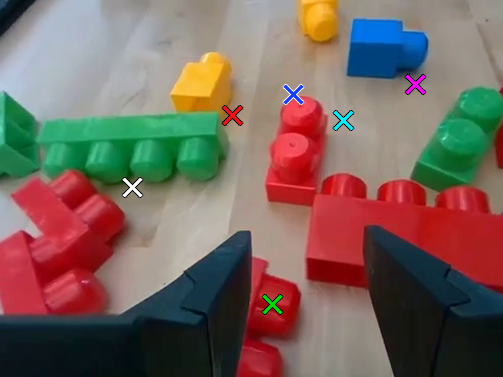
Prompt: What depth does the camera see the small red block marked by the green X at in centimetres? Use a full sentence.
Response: The estimated depth of the small red block marked by the green X from the camera is 15.7 cm.

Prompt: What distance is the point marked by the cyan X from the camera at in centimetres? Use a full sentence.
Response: Looking through the camera, the point marked by the cyan X is about 24.9 cm away.

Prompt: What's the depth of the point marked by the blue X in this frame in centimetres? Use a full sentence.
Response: Measured from the camera, the point marked by the blue X is 27.2 cm away.

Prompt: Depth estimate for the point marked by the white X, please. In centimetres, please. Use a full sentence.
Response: From the lens, the point marked by the white X is about 24.1 cm away.

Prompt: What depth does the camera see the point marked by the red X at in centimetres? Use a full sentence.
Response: The distance from the camera to the point marked by the red X comes out to 26.7 cm.

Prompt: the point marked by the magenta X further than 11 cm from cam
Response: yes

